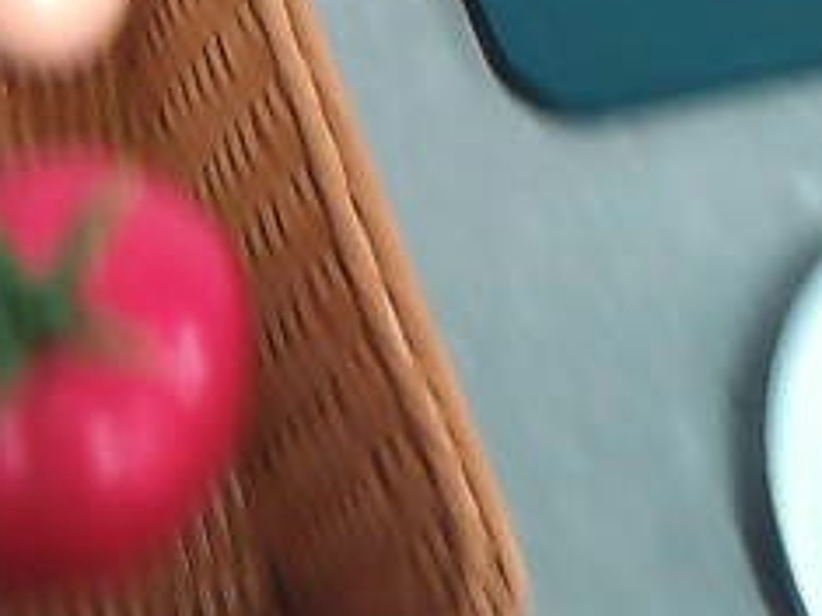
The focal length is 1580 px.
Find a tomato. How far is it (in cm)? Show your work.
Position in the image: (43, 341)
Endpoints: (40, 159), (40, 582)
Size in the image = 582 - 159 = 423 px
Physical size ~ 7.9 cm
Distance = focal length * physical size / size in the image = 1580 * 7.9 / 423 = 29.5 cm
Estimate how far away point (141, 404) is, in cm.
28.4
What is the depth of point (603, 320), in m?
0.41
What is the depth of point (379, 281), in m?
0.32
